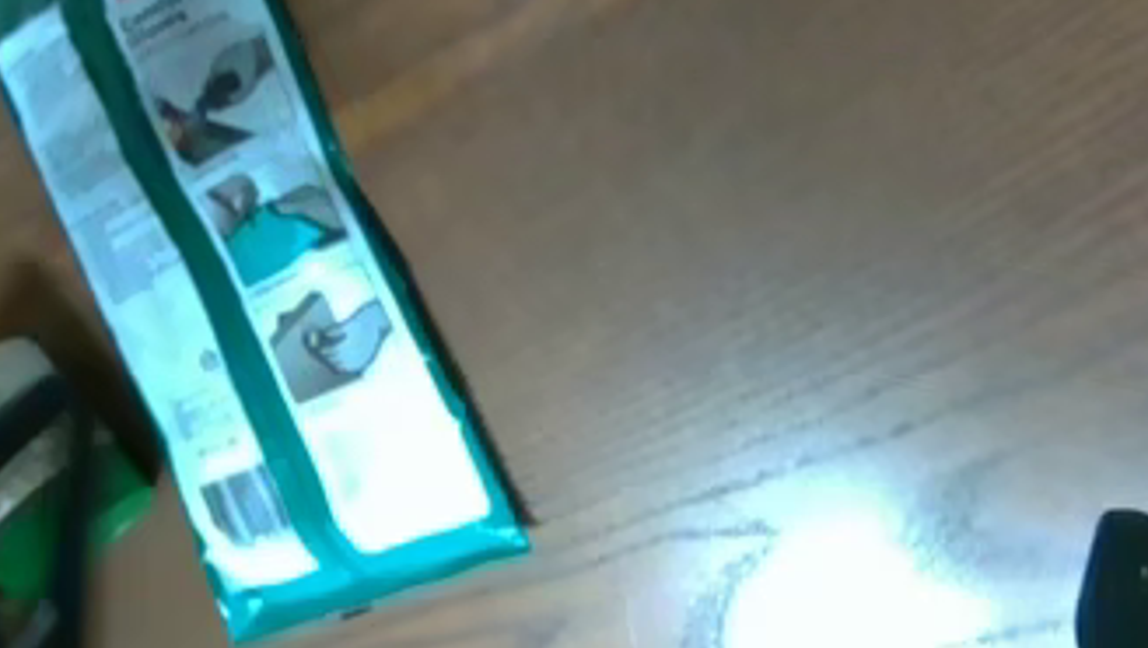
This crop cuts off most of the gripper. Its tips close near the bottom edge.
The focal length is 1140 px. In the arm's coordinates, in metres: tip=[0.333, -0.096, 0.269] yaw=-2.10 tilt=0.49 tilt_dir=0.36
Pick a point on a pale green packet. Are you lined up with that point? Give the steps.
Pale green packet: at (257, 302)
Where the gripper would land: (832, 222)
Offset right in the picture ≈ -0.202 m
Offset up in the picture ≈ -0.041 m
Picture right, in the arm's axes = (cos(yaw), sin(yaw)) = (cos(-2.10), sin(-2.10)) = (-0.505, -0.863)
Picture up, in the arm's axes = (-sin(yaw), cos(yaw)) = (0.863, -0.505)
Move = offset right × picture right + offset up × picture up = -0.202 × (-0.505, -0.863) + (-0.041) × (0.863, -0.505) = (0.067, 0.195) m
Goal = tip + move = (0.333, -0.096) + (0.067, 0.195) = (0.400, 0.099) m
Distance to move = √(0.067² + 0.195²) = 0.206 m
Lined up (within 0.02 m)? 0.206 ≥ 0.02, so no
